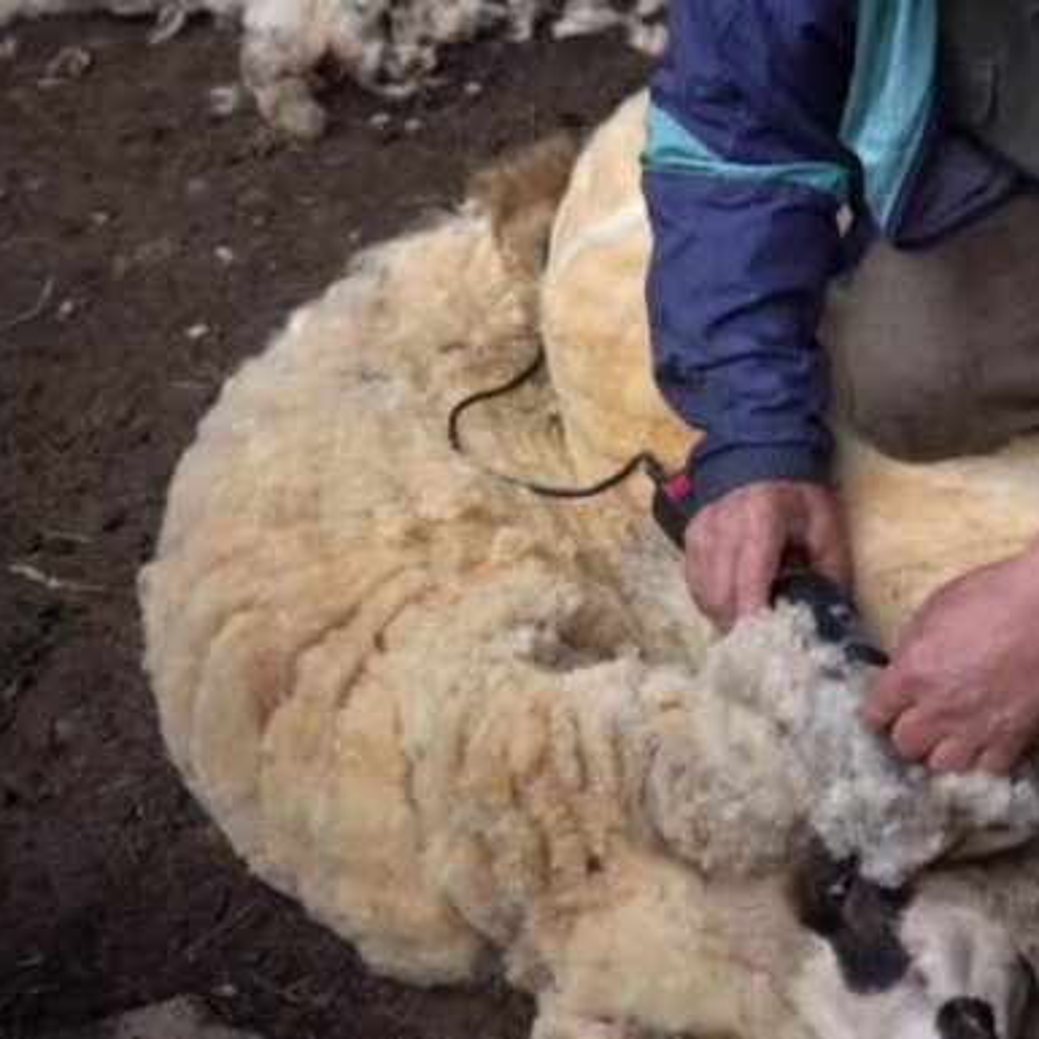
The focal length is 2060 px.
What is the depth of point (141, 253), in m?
4.543
